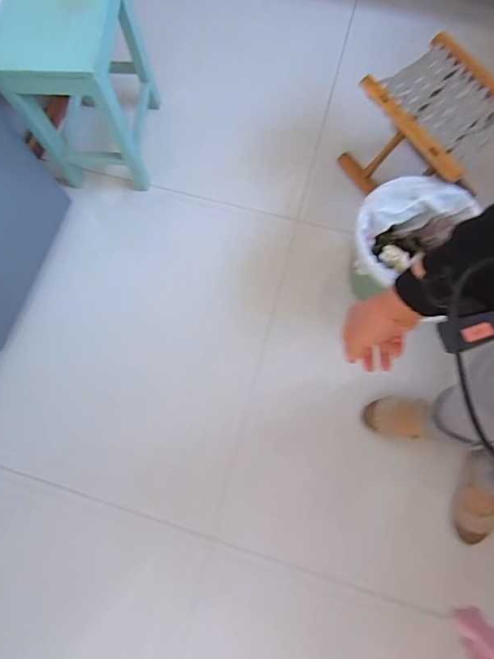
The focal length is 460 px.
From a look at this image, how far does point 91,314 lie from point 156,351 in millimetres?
237

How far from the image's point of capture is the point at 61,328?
4.613 feet

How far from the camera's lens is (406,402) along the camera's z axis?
1143 millimetres

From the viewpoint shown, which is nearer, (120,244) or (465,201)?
(465,201)

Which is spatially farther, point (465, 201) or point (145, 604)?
point (145, 604)

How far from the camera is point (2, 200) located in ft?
4.271

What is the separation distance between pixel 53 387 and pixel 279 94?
1.305 m

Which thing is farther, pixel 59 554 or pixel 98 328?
pixel 59 554

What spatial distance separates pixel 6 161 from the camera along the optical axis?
4.098 feet

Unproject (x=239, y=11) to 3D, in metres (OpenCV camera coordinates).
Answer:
(-0.029, -1.131, 1.468)

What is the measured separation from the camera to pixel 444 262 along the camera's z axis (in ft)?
1.400

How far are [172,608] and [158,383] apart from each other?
80.5 cm

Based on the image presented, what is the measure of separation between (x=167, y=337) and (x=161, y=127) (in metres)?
0.824

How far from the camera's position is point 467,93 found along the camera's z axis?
966 millimetres

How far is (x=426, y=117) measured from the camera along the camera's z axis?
0.958 m

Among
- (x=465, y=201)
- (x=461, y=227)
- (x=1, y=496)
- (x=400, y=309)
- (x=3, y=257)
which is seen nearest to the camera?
(x=461, y=227)

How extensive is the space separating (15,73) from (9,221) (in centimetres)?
61.3

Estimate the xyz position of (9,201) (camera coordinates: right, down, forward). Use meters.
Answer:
(-0.719, -0.399, 1.314)

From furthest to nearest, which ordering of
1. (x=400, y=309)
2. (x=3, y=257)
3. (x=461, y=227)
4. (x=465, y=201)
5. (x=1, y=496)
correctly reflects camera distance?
(x=1, y=496) > (x=3, y=257) > (x=465, y=201) > (x=400, y=309) > (x=461, y=227)

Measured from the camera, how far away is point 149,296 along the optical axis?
4.721 feet

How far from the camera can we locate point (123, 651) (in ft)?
4.964

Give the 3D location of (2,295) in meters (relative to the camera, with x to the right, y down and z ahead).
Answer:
(-0.751, -0.121, 1.372)

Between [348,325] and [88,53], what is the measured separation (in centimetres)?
73.7
